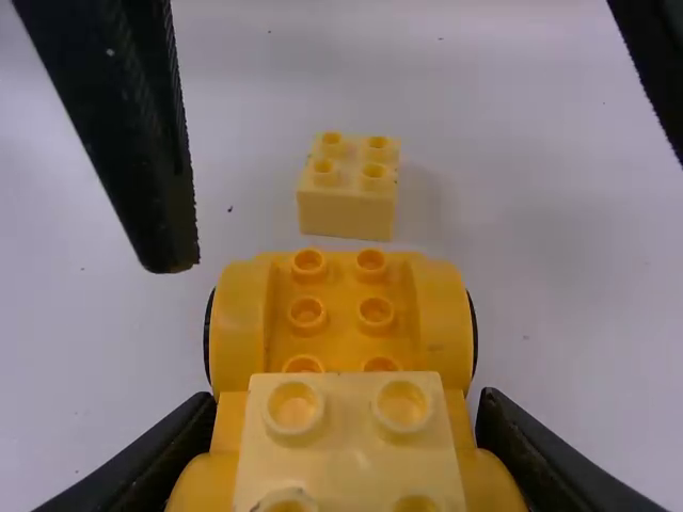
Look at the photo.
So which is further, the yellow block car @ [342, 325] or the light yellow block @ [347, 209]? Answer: The light yellow block.
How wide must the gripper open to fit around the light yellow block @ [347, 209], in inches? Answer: 1.3 inches.
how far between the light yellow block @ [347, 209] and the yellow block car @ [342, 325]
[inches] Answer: 2.1 inches.
